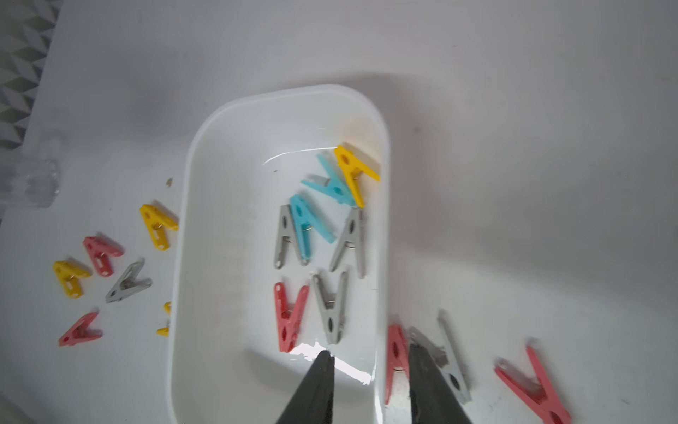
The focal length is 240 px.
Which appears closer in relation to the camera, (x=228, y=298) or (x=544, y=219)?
(x=544, y=219)

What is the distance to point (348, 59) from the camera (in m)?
0.222

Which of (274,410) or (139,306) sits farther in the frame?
(139,306)

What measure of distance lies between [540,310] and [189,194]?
0.272 metres

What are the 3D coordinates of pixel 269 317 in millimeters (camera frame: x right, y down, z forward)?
(-68, 86, 217)

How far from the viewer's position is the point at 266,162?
234mm

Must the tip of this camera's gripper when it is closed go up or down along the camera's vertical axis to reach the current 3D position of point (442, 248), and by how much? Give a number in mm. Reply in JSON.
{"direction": "up", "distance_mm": 27}

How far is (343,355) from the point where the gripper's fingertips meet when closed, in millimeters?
116

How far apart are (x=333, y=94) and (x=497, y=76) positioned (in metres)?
0.135

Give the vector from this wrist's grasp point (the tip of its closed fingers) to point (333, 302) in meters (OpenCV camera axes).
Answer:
(-0.014, 0.016, 0.105)

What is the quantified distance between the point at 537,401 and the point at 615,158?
166 millimetres

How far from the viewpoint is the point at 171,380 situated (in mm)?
163

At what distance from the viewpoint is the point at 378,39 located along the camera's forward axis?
0.217 metres

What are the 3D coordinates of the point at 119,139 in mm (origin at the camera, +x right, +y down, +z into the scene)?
(-277, -89, 292)

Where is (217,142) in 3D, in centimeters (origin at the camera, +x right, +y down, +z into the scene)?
(-10.5, -5.6, 19.6)

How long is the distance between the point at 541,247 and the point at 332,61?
0.228 m

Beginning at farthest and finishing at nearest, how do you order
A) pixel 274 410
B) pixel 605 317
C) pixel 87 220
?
1. pixel 87 220
2. pixel 274 410
3. pixel 605 317

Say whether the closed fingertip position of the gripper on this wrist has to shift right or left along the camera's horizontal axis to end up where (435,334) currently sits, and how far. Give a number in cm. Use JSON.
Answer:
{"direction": "right", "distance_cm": 6.5}

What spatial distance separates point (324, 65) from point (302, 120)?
0.071m

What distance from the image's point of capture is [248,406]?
199 millimetres

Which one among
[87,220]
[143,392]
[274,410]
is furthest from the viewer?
[87,220]

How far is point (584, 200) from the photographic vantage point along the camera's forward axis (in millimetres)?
167

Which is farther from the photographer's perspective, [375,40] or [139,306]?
[139,306]

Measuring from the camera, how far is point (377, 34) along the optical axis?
0.714ft

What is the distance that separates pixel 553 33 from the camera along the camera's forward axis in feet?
0.597

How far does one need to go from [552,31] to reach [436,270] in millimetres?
193

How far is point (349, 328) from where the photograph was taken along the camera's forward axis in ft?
0.639
